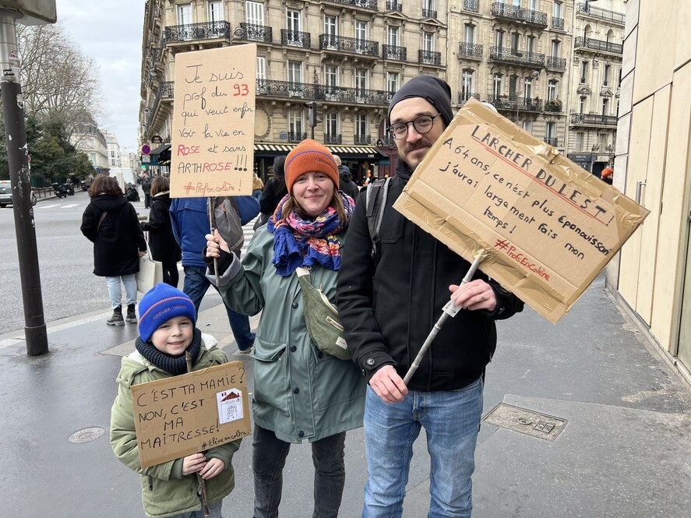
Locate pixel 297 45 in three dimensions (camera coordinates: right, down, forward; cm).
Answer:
(-313, -1404, 3244)

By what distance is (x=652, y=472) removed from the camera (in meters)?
2.86

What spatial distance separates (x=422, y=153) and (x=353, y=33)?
3597cm

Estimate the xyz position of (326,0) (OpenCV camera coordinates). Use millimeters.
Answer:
(-1247, -17247, 32875)

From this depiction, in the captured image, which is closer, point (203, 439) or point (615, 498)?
point (203, 439)

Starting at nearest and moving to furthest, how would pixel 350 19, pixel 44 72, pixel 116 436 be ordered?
1. pixel 116 436
2. pixel 350 19
3. pixel 44 72

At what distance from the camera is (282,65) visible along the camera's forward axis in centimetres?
3231

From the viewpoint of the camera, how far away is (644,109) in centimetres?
566

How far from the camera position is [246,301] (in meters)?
2.32

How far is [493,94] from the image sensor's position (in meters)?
40.6

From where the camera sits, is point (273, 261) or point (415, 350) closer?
point (415, 350)

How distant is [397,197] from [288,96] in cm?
3250

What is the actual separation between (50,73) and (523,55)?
3993 centimetres

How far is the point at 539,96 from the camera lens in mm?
42812

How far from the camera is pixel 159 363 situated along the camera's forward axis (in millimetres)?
2055

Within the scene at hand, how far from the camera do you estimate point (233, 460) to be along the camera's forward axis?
3.07 meters

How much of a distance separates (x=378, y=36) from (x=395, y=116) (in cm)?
3699

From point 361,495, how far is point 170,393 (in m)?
1.36

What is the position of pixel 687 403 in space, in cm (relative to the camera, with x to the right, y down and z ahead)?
(257, 108, 370)

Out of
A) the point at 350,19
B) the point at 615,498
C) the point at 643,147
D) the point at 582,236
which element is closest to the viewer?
the point at 582,236

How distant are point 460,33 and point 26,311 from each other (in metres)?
40.0

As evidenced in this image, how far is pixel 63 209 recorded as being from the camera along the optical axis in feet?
85.3

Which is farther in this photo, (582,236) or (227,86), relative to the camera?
(227,86)
